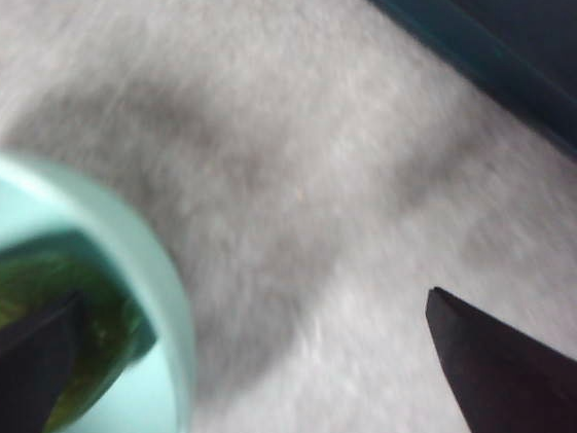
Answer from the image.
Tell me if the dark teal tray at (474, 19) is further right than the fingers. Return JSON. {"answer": true}
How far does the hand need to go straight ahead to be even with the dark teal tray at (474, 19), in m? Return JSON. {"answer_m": 0.031}
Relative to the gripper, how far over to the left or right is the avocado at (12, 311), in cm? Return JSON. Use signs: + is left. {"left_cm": 6.0}
